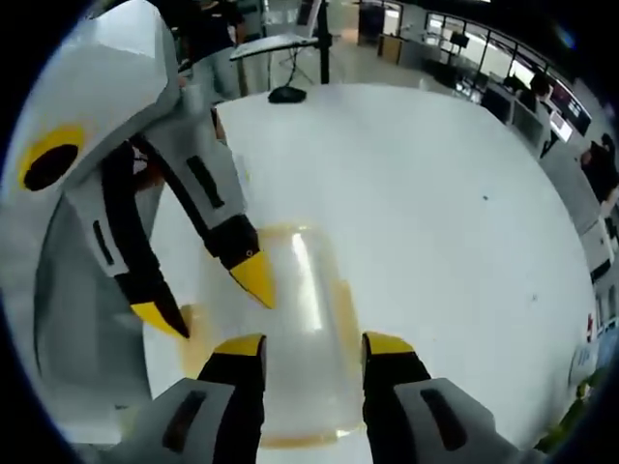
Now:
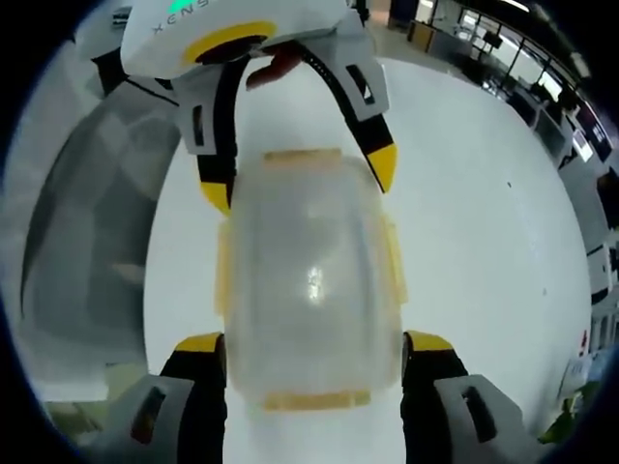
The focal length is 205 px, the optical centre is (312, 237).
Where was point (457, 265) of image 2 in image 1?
[428, 298]
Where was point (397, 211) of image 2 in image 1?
[360, 256]
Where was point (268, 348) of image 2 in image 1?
hidden
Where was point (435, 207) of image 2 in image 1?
[402, 244]
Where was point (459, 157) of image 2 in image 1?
[428, 182]
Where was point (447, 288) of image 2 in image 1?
[418, 323]
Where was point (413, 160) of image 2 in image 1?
[377, 198]
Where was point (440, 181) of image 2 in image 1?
[407, 214]
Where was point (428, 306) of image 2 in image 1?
hidden
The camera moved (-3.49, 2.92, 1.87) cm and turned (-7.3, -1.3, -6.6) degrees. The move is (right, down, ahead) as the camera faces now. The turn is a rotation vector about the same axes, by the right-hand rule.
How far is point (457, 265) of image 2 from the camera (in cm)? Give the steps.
Match in image 1: (428, 298)
Lens distortion: too large to triangulate
Depth ≈ 19.3 cm
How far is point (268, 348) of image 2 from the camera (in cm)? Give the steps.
Match in image 1: hidden, so can't triangulate
Depth ≈ 13.6 cm
